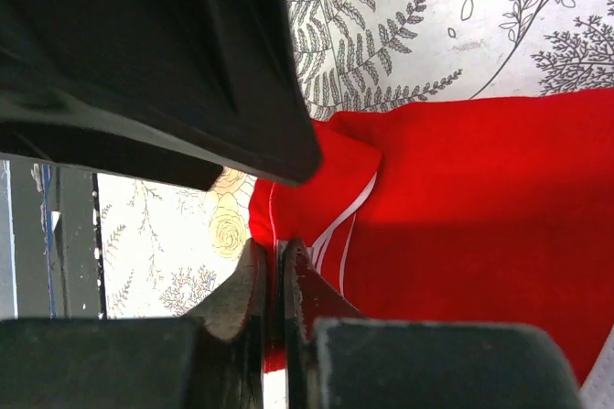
1. Should the hand be moved left or right to match up with the red cloth at pixel x=502, y=219?
Right, judging by the image.
2. Depth of the red cloth at pixel x=502, y=219 from the viewer? Roughly is fine.
About 13 cm.
